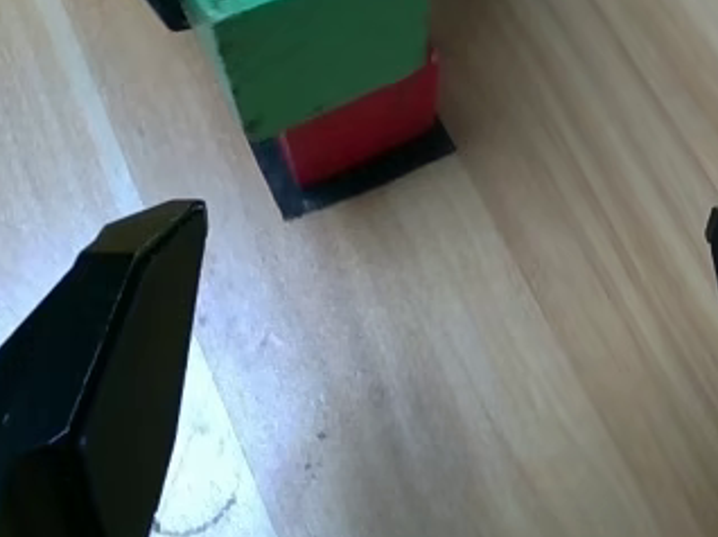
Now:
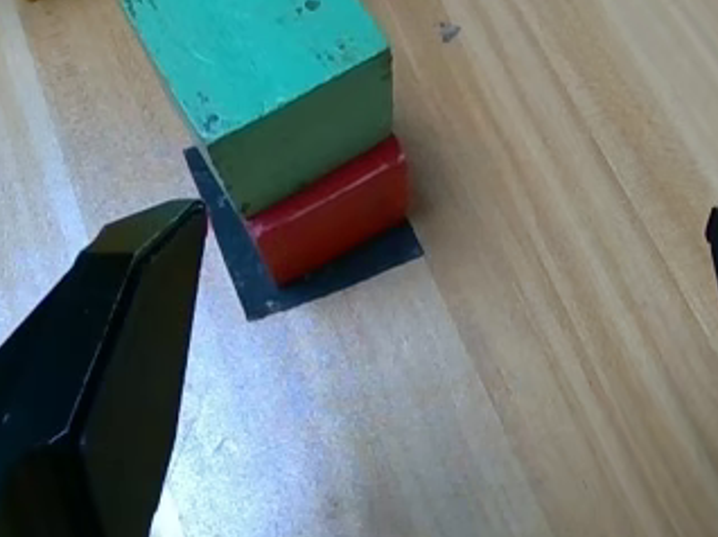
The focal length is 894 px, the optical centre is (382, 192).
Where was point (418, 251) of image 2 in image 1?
[451, 147]
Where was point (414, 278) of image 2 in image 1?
[448, 174]
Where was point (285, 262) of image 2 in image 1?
[318, 162]
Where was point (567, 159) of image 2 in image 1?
[593, 56]
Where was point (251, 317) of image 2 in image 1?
[288, 216]
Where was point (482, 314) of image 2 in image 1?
[516, 207]
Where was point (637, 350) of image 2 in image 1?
[671, 237]
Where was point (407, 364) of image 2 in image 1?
[445, 257]
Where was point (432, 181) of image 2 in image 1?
[460, 81]
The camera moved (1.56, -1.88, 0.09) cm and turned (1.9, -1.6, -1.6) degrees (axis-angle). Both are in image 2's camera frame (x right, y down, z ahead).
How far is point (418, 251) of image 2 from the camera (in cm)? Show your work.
In image 1: (451, 147)
Lens distortion: small
Without the rotation = (451, 147) rotated by (-1.9, 1.6, 1.6) degrees = (477, 179)
Shift in y = 179 - 251 = -72 px
Pixels from centre = 179 - 192 = -13 px
Depth = (focal length × move down - pixels from centre × move ahead) / shift = (894 × (-1.88) - (-13) × 0.09) / (-72) = (-1680.72 - (-1.17)) / (-72) = -1679.55 / (-72) = 23.3 cm
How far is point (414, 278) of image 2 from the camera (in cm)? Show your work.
In image 1: (448, 174)
Lens distortion: small
Without the rotation = (448, 174) rotated by (-1.9, 1.6, 1.6) degrees = (473, 206)
Shift in y = 206 - 278 = -72 px
Pixels from centre = 206 - 192 = 14 px
Depth = (focal length × move down - pixels from centre × move ahead) / shift = (894 × (-1.88) - 14 × 0.09) / (-72) = (-1680.72 - 1.26) / (-72) = -1681.98 / (-72) = 23.4 cm
